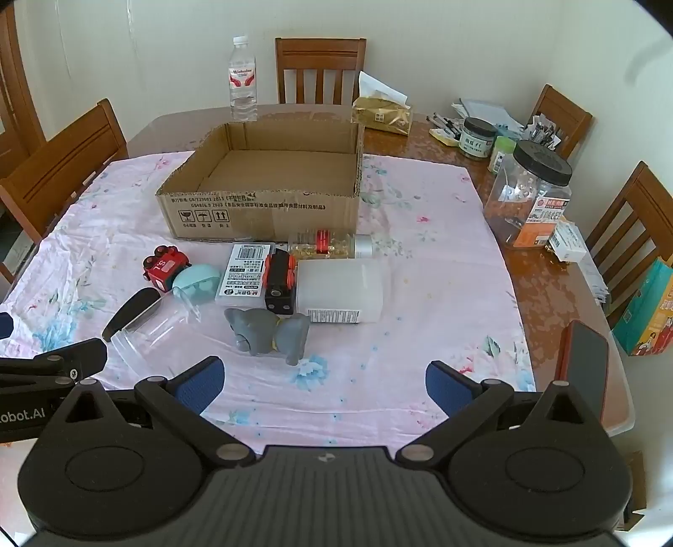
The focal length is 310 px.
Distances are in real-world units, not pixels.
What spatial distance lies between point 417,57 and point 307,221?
1264 millimetres

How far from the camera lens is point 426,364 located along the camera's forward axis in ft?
0.953

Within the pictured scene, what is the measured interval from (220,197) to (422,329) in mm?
267

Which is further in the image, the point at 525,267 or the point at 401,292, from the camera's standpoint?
the point at 525,267

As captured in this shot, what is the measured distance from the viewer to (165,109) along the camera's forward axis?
1.270 m

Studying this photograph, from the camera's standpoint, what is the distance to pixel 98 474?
0.128 feet

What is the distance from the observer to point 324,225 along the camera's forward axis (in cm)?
35.8

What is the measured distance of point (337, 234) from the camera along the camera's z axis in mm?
366

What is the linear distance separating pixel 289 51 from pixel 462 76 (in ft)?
2.614

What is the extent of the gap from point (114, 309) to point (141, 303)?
0.168ft

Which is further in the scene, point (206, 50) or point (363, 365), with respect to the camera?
point (206, 50)

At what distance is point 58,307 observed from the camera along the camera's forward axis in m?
0.315

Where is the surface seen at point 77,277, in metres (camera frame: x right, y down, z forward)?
(-0.354, -0.016, 0.342)

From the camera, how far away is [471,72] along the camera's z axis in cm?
108.2

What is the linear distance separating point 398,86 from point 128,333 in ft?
4.724

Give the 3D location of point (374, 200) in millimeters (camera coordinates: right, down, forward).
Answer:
(73, -133, 452)

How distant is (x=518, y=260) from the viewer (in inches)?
15.27

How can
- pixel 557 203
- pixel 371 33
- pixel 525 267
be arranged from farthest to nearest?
pixel 371 33 → pixel 525 267 → pixel 557 203

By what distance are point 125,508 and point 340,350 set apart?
0.272 meters

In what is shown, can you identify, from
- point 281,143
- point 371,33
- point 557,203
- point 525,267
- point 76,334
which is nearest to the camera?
point 76,334

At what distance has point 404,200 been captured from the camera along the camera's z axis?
0.456 m

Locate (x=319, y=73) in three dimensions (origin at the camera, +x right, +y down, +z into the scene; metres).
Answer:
(-0.027, -0.933, 1.130)

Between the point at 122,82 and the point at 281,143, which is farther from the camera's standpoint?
the point at 122,82
